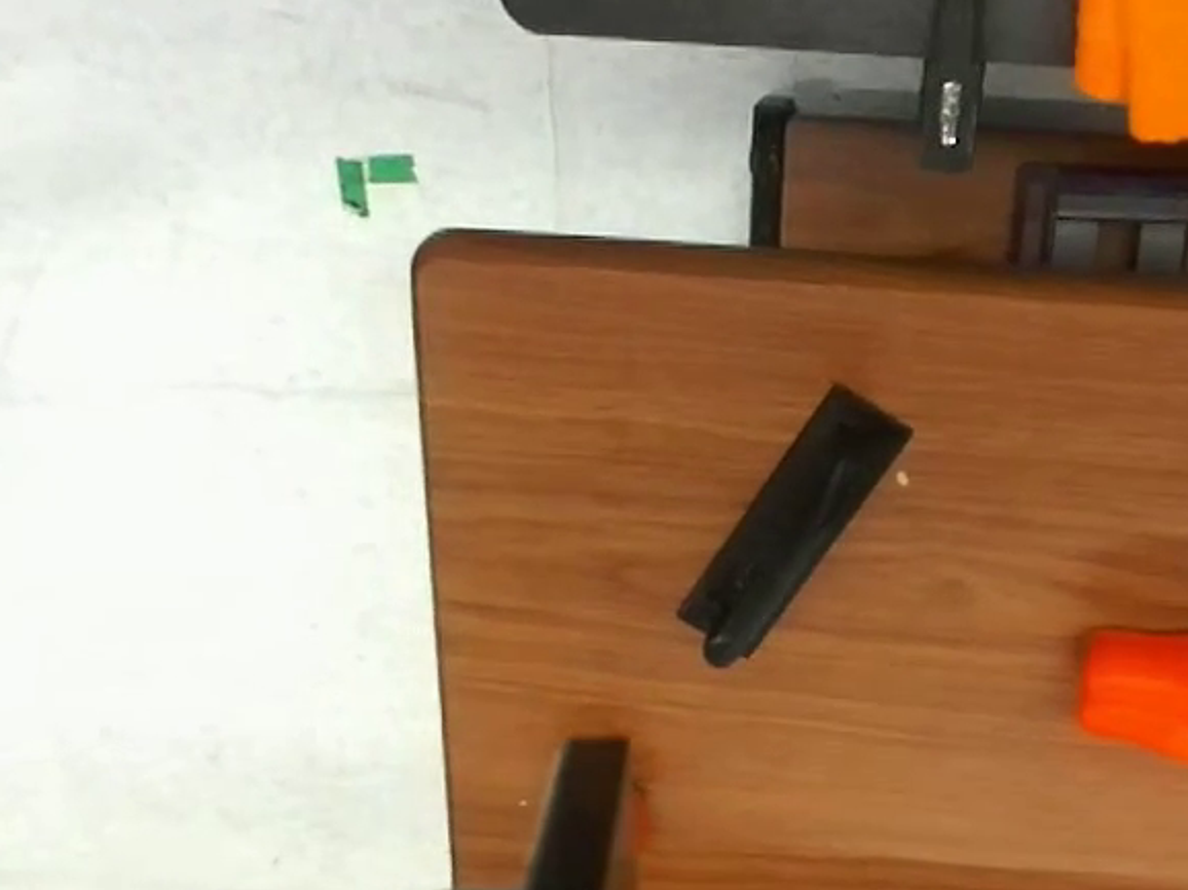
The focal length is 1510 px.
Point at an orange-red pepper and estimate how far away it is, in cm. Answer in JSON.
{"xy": [1166, 703], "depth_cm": 55.7}
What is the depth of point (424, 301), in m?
0.565
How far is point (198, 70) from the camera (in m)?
1.274
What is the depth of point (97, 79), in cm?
128.8
